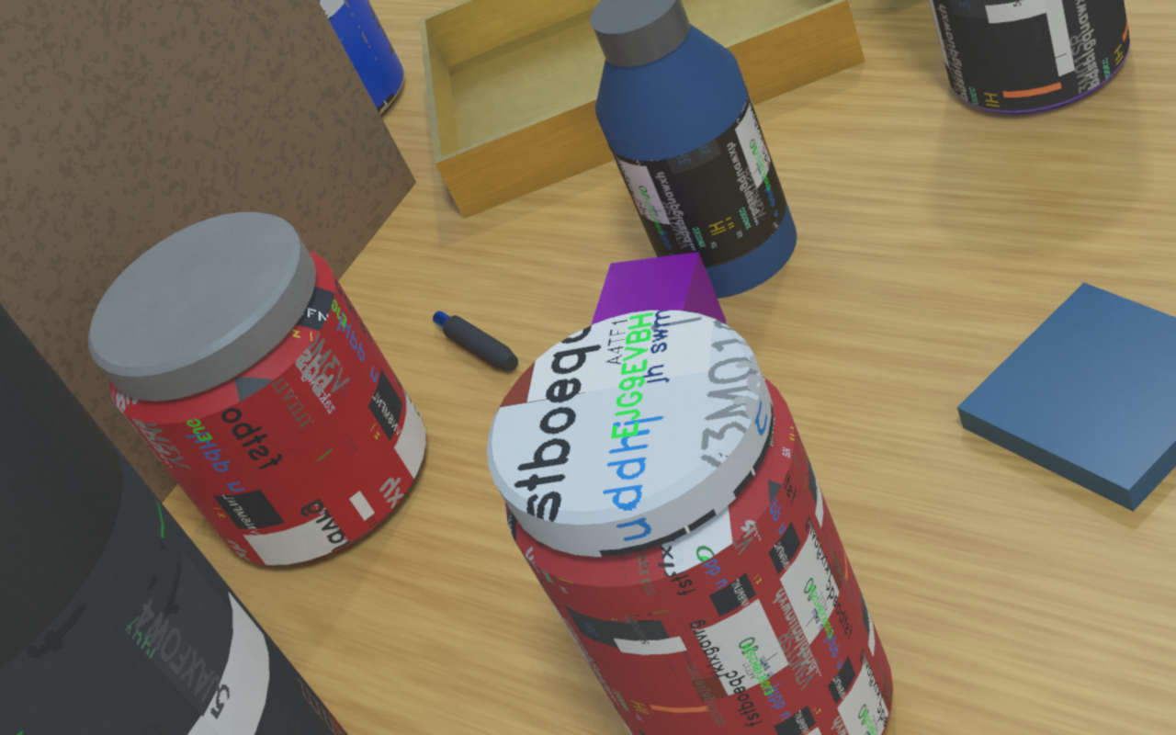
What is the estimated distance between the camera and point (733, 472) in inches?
13.45

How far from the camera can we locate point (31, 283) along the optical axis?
0.54 metres

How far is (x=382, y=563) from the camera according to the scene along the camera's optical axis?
535 mm

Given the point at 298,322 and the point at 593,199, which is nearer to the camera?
the point at 298,322

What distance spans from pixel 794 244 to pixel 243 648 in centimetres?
27.1

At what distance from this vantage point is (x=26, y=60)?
0.53 meters

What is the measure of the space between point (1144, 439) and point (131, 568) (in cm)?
27.4

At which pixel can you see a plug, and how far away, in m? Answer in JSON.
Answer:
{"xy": [476, 341], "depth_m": 0.588}

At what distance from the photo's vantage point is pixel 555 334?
1.930 feet

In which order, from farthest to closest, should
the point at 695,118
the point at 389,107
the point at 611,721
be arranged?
the point at 389,107, the point at 695,118, the point at 611,721

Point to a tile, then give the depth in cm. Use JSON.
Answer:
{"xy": [1088, 396], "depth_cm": 46.6}

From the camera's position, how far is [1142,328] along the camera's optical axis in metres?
0.48

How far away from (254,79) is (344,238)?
8.1 centimetres

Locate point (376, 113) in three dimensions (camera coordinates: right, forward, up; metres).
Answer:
(-0.089, 0.671, 0.106)

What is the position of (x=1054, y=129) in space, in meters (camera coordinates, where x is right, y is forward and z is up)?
(0.166, 0.571, 0.085)

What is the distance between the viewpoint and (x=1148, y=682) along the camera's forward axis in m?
0.41

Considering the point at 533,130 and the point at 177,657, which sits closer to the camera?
the point at 177,657

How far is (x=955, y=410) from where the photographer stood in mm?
493

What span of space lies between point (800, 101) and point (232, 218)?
0.771ft
